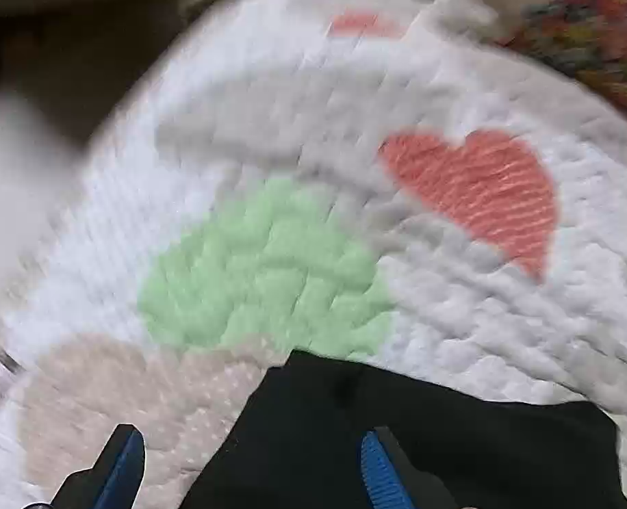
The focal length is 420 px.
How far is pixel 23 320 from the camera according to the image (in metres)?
0.174

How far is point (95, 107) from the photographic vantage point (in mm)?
698

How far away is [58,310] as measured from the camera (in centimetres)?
17.1

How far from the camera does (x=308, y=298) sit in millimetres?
169

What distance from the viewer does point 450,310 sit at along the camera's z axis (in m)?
0.168

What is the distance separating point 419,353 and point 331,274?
0.048 m

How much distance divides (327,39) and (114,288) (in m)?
0.186

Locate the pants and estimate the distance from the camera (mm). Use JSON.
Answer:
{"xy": [303, 490], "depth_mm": 132}

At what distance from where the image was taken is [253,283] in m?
0.171

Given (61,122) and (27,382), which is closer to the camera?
(27,382)

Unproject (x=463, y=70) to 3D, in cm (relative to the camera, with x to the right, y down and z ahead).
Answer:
(8.9, -10.9, 21.9)

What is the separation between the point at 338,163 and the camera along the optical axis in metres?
0.193

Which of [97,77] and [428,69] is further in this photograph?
[97,77]

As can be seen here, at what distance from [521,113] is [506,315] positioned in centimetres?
12.0

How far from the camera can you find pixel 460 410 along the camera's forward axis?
14.9cm

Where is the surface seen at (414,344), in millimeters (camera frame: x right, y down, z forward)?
(41, 35, 164)

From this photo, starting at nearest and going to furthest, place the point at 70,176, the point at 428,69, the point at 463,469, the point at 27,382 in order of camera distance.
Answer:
the point at 463,469, the point at 27,382, the point at 428,69, the point at 70,176

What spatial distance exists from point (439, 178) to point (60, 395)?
199 mm
